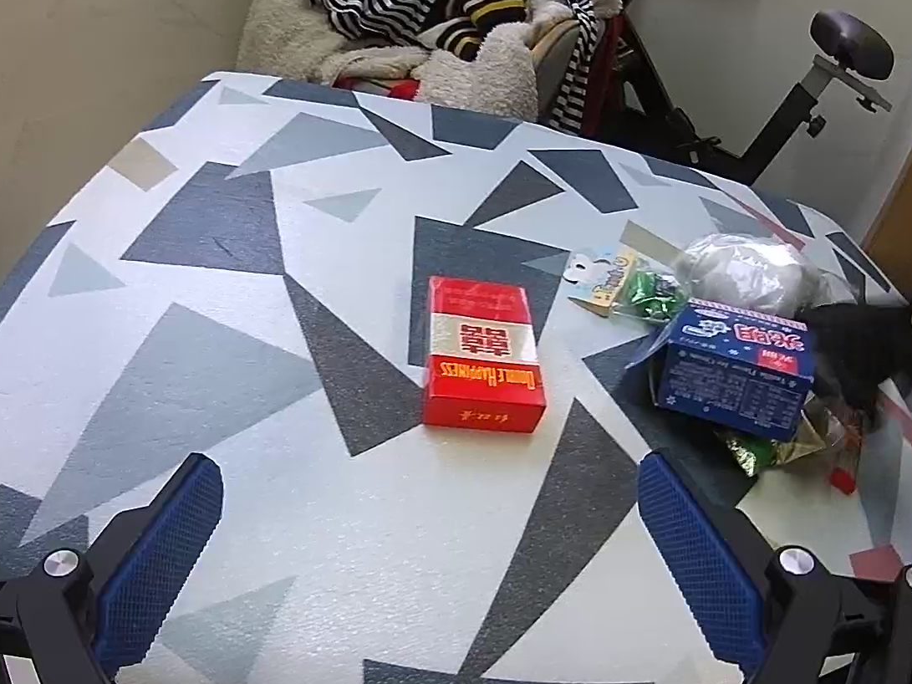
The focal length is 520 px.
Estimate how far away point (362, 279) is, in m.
0.315
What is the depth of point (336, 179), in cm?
40.2
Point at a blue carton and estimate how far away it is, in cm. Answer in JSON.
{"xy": [724, 364], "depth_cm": 22.7}
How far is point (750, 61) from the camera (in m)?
1.048
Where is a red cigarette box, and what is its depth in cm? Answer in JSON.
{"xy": [482, 375], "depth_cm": 24.0}
